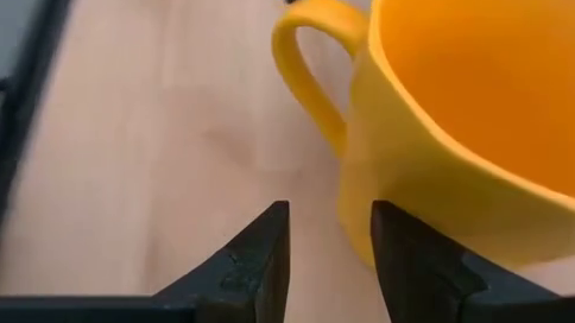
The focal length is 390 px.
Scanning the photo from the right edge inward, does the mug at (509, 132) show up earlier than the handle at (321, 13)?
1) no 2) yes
2) yes
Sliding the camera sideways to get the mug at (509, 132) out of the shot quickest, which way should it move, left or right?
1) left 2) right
1) left
